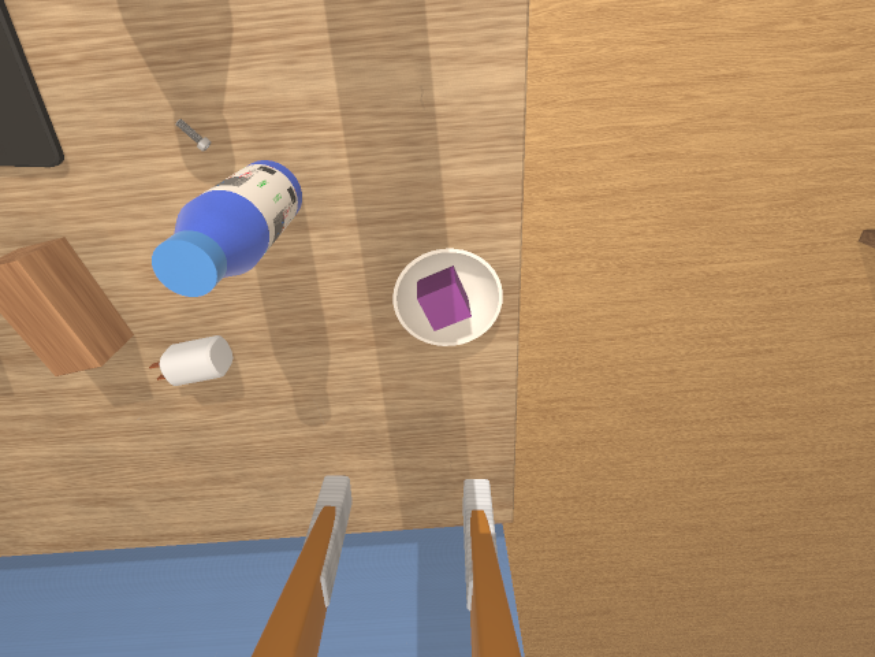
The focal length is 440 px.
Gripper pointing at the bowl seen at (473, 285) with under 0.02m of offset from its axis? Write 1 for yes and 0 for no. 0
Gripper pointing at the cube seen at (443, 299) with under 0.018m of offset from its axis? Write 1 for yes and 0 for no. 0
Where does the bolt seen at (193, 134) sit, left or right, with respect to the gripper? Left.
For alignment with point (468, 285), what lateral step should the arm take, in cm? Right 3.2cm.
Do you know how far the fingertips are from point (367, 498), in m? 0.410m.
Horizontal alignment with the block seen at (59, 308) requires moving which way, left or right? Left.
